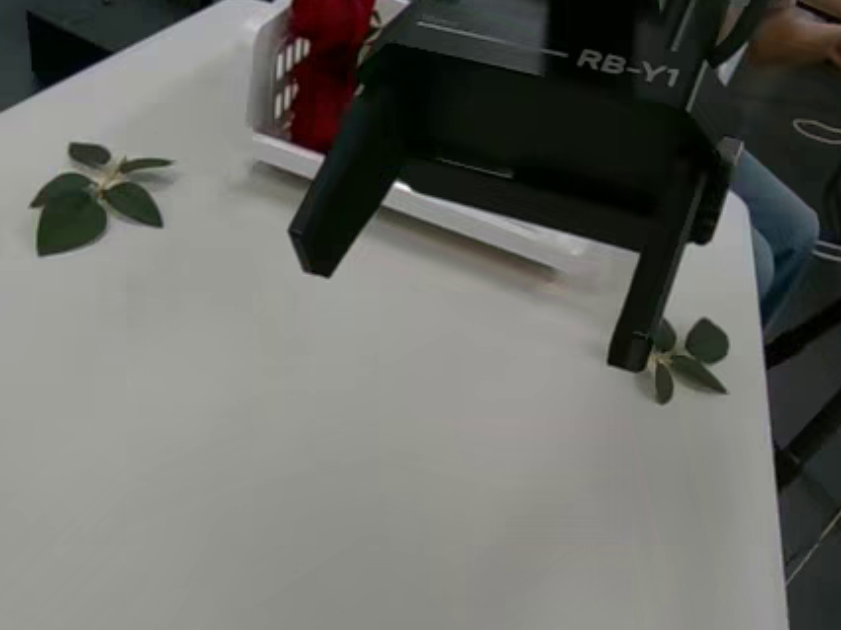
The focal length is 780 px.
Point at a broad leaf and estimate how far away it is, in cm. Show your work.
Position in the image: (64, 224)
Opposite edges: (37, 229), (105, 214)
Size in pixels = sqrt((105 - 37)^2 + (229 - 214)^2) = 70 px
Physical size: about 5.1 cm
Depth = focal length * physical size / size in pixels = 780 * 5.1 / 70 = 56.8 cm
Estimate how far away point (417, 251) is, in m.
0.709
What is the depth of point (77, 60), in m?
2.048
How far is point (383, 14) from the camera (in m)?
0.842
